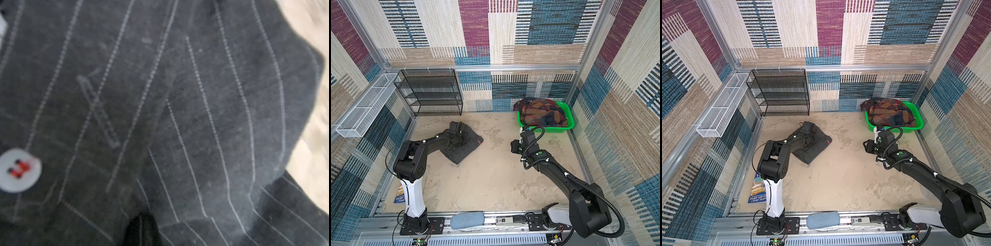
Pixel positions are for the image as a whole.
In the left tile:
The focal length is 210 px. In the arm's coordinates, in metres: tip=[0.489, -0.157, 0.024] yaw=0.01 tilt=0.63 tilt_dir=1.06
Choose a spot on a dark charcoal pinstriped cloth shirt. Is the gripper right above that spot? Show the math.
Dark charcoal pinstriped cloth shirt: pixel (179, 124)
Where the gripper would land: (142, 230)
Gap right in the image ≈ 0.014 m
Gap up in the image ≈ 0.045 m
Image right, in the arm's axes = (cos(yaw), sin(yaw)) = (cos(0.01), sin(0.01)) = (1.000, 0.010)
Image up, in the arm's axes = (-sin(yaw), cos(yaw)) = (-0.010, 1.000)
Move = gap right · image right + gap up · image up = 0.014 · (1.000, 0.010) + 0.045 · (-0.010, 1.000) = (0.014, 0.045) m
New position = tip + move = (0.489, -0.157) + (0.014, 0.045) = (0.503, -0.112) m
Length of the move = √(0.014² + 0.045²) = 0.047 m
Lined up (within 0.02 m)? 0.047 ≥ 0.02, so no
